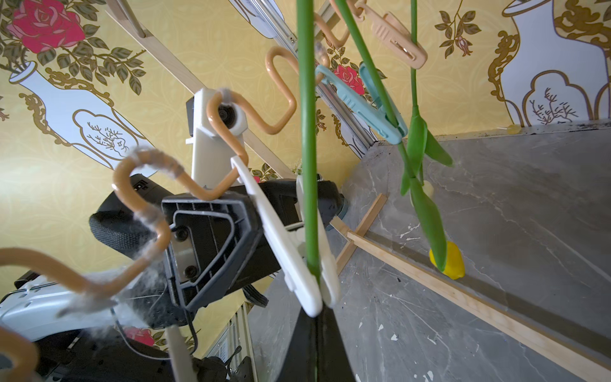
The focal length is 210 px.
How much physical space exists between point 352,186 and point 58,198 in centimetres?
80.1

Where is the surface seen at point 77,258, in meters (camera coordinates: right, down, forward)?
(-0.629, 0.166, 0.574)

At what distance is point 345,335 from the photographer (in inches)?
16.19

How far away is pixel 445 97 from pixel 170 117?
2.395ft

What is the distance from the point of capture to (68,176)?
1.781ft

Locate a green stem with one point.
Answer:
(309, 166)

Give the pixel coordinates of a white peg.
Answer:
(297, 258)

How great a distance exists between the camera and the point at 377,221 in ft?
1.784

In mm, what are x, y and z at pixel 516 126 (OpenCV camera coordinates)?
(420, -127, 442)

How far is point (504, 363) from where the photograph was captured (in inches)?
9.79

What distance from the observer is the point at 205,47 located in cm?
62.6

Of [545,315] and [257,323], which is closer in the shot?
[545,315]

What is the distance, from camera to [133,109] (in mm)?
579

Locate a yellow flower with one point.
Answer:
(452, 262)

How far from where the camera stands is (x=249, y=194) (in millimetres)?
102

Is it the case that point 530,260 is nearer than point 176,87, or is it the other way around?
point 530,260

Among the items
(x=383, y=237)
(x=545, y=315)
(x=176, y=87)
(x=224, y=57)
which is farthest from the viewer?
(x=224, y=57)

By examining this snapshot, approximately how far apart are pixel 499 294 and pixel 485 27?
0.400 metres

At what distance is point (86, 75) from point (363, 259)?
798 millimetres

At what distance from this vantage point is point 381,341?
0.359 m
